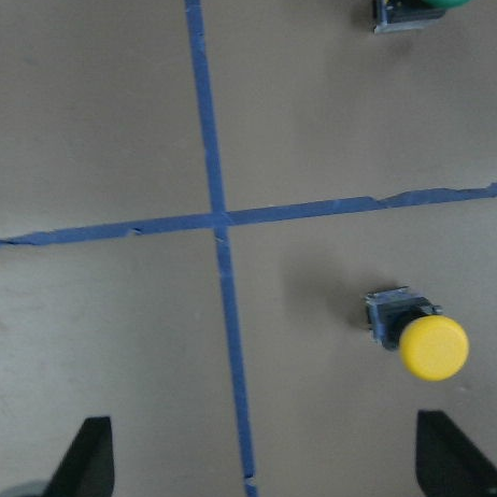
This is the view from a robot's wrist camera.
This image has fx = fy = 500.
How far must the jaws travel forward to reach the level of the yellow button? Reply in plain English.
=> I'd say 4.7 in.
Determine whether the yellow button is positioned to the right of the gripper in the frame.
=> yep
